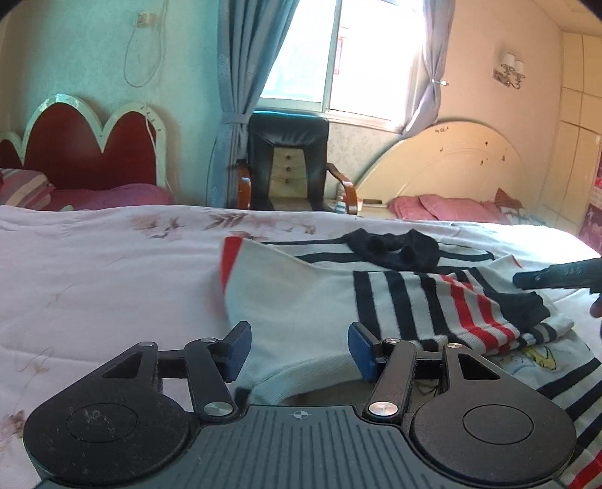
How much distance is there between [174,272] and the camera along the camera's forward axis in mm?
283

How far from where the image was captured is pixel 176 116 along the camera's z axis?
1.32 m

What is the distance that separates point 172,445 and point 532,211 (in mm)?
3234

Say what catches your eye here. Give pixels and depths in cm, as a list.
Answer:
- cream arched headboard [444, 161]: 171.7 cm
- red scalloped headboard [87, 147]: 118.0 cm
- bed [94, 271]: 26.1 cm
- small black garment [395, 246]: 39.0 cm
- striped sweater [309, 312]: 24.7 cm
- black armchair [287, 165]: 147.0 cm

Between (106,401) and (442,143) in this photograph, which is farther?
(442,143)

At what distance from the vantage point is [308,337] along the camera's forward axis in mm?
221

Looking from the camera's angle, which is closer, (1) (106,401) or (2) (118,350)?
(1) (106,401)

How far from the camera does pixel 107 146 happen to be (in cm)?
122.6

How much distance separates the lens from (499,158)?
1.78m

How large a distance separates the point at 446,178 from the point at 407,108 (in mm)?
586

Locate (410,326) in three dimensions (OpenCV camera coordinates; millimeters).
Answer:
(98, 59, 235)

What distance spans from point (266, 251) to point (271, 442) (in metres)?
0.24

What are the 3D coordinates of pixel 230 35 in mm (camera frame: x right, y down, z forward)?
(-357, -1145, 1057)

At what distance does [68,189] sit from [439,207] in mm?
2365

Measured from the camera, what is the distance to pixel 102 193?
4.126 feet

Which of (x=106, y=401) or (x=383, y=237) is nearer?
(x=106, y=401)

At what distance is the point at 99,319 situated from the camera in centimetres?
20.4

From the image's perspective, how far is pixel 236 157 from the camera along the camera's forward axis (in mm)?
1394
